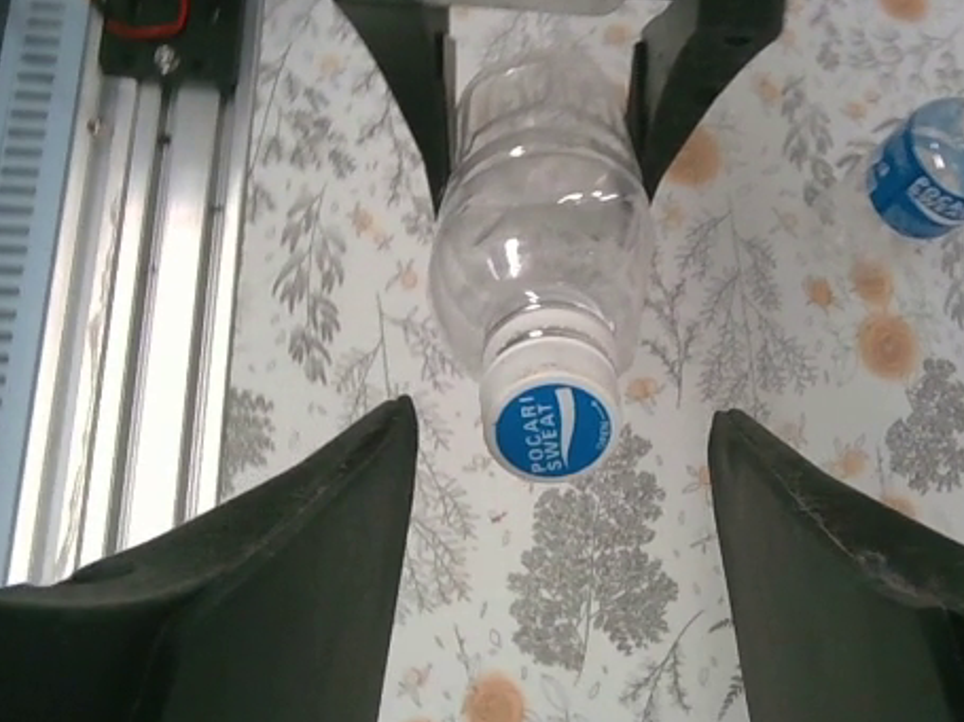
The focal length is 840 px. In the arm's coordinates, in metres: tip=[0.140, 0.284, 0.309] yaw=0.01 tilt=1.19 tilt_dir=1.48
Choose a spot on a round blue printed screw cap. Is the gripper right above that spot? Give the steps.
Round blue printed screw cap: pixel (551, 432)
Going straight down, the gripper lands at: (532, 449)
Offset right in the picture ≈ 0.004 m
Offset up in the picture ≈ 0.004 m
Picture right, in the arm's axes = (cos(yaw), sin(yaw)) = (cos(0.01), sin(0.01)) = (1.000, 0.010)
Picture up, in the arm's axes = (-sin(yaw), cos(yaw)) = (-0.010, 1.000)
Move = offset right · picture right + offset up · picture up = 0.004 · (1.000, 0.010) + 0.004 · (-0.010, 1.000) = (0.004, 0.004) m
Target = tip + move = (0.140, 0.284) + (0.004, 0.004) = (0.144, 0.288) m
Length of the move = √(0.004² + 0.004²) = 0.006 m
Lined up (within 0.02 m)? 0.006 < 0.02, so yes
